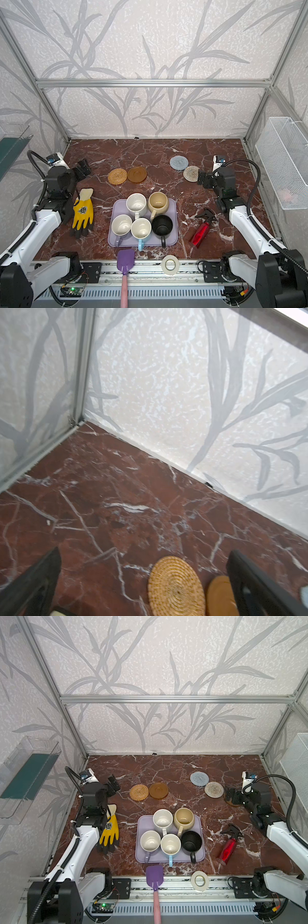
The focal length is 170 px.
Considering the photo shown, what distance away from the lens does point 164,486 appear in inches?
18.08

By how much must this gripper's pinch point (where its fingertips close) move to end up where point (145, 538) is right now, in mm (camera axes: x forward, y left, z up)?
(251, 11, -92)

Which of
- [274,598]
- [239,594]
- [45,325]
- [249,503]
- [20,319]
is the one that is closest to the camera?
[274,598]

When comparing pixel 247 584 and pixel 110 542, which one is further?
pixel 110 542

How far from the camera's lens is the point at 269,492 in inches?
21.75

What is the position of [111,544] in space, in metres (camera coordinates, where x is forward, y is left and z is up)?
(0.309, 0.079, -0.139)

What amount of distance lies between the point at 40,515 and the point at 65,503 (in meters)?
0.046

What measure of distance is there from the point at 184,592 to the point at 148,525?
0.125 meters

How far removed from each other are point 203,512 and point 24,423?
46.5 cm

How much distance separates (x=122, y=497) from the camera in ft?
1.258

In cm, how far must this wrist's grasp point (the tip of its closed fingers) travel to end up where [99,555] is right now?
23.6

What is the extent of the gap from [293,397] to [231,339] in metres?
0.184

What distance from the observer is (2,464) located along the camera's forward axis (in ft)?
1.136

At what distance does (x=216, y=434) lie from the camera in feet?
1.604

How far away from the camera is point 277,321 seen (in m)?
0.340

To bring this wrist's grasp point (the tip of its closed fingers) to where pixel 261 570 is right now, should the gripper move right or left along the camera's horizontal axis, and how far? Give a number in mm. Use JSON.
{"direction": "right", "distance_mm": 53}

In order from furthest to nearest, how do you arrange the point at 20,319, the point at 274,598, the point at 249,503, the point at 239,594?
the point at 249,503
the point at 20,319
the point at 239,594
the point at 274,598

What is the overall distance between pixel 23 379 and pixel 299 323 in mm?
502

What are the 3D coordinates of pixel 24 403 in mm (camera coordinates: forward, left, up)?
(339, 267, 112)

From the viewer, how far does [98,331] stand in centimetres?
41.0

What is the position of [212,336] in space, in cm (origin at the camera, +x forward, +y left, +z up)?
(37.2, -12.2, 24.7)

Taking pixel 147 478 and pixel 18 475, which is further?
pixel 147 478

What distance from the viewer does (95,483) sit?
37.8cm

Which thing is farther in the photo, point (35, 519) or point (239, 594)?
point (35, 519)

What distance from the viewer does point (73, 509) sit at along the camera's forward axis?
321 mm

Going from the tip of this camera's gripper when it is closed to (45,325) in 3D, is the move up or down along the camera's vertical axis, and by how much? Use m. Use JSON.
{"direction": "up", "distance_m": 0.287}

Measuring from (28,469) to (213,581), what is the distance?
0.416 meters
